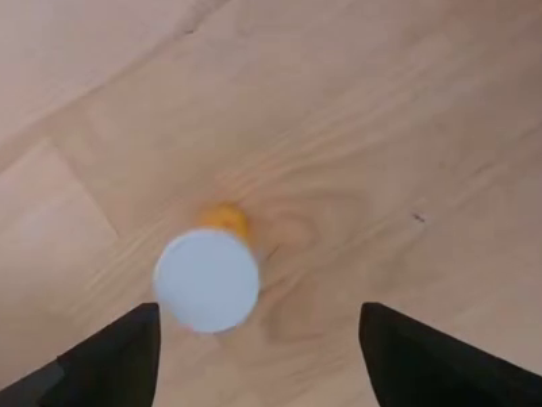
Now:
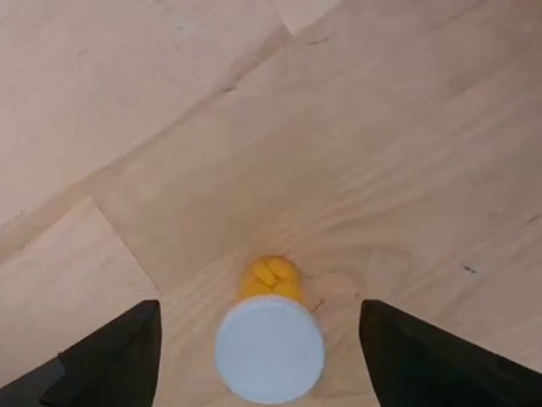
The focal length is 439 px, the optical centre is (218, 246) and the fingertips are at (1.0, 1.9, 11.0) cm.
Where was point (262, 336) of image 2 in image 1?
[208, 259]
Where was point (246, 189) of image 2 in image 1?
[204, 134]
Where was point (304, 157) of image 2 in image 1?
[263, 103]
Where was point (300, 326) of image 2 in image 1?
[238, 255]
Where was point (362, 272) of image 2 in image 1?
[317, 219]
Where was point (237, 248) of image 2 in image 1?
[193, 193]
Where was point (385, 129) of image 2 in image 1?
[343, 76]
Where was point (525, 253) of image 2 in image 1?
[471, 203]
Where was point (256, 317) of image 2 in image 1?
[202, 242]
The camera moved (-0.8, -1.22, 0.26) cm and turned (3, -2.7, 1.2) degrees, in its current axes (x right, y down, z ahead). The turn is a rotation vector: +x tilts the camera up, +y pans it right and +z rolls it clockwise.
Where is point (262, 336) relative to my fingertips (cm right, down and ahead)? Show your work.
In image 1: (208, 259)
Lens distortion: small
Without the rotation = (208, 259) rotated by (-3, 2.7, -1.2) degrees = (229, 282)
Parallax in y = 282 - 336 = -54 px
Pixels from centre = 282 - 246 = 36 px
Depth = (focal length · move down - pixels from centre · move ahead) / parallax = (439 · (-1.22) - 36 · 0.26) / (-54) = (-535.58 - 9.36) / (-54) = -544.94 / (-54) = 10.1 cm
Right of the camera = (x - centre x) · depth / focal length = (262 - 218) · 10.1 / 439 = 1.0 cm
Down from the camera = (y - centre y) · depth / focal length = (336 - 246) · 10.1 / 439 = 2.1 cm
Offset = (right, down, depth) - fingertips = (1.0, 2.1, 10.1) - (1.0, 1.9, 11.0) = (0.0, 0.2, -0.9) cm
Between the fingers? yes
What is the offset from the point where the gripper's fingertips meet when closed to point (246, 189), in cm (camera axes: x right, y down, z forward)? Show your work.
In image 1: (204, 134)
Lens distortion: small
Without the rotation = (204, 134) rotated by (-3, 2.7, -1.2) degrees = (223, 158)
Parallax in y = 158 - 189 = -31 px
Pixels from centre = 158 - 246 = -88 px
Depth = (focal length · move down - pixels from centre · move ahead) / parallax = (439 · (-1.22) - (-88) · 0.26) / (-31) = (-535.58 - (-22.88)) / (-31) = -512.7 / (-31) = 16.5 cm
Right of the camera = (x - centre x) · depth / focal length = (246 - 218) · 16.5 / 439 = 1.1 cm
Down from the camera = (y - centre y) · depth / focal length = (189 - 246) · 16.5 / 439 = -2.1 cm
Offset = (right, down, depth) - fingertips = (1.1, -2.1, 16.5) - (1.0, 1.9, 11.0) = (0.1, -4.0, 5.5) cm
Between the fingers? no
